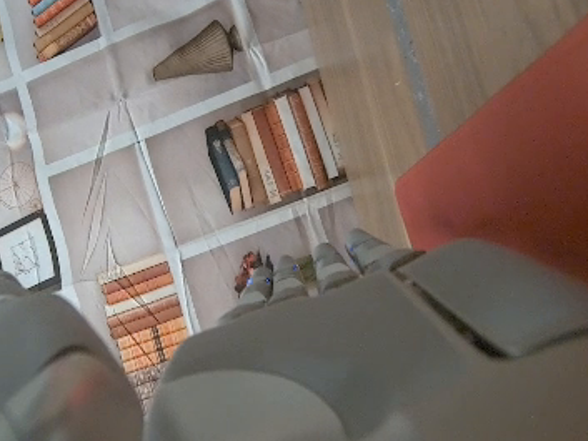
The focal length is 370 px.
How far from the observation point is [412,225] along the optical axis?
22.8 cm

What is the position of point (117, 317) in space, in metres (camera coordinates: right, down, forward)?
(-0.247, 0.124, 0.486)

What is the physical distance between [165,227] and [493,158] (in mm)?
435

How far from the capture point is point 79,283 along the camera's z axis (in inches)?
19.15

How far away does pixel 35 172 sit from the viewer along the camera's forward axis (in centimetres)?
49.9

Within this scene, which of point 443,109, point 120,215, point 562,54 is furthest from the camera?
point 120,215

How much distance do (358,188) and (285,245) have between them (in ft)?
0.384

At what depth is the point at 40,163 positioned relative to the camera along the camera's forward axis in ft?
1.642

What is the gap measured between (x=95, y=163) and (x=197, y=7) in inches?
10.36

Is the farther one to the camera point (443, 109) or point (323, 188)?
point (323, 188)

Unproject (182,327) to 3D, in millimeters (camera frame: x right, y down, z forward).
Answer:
(-154, 134, 490)

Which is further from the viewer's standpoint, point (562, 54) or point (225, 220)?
point (225, 220)

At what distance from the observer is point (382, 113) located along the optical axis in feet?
1.096

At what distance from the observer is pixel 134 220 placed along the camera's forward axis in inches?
19.60

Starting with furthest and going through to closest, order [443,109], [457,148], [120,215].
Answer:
[120,215] → [443,109] → [457,148]

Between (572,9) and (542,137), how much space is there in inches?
2.03

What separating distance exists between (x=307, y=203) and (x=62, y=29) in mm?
456

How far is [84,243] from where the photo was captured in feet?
1.615

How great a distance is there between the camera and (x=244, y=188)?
0.509 m

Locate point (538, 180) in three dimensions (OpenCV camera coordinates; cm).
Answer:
(7.3, -1.2, 12.8)

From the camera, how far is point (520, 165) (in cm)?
13.4

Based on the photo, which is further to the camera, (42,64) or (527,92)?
(42,64)

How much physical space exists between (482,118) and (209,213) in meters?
0.405
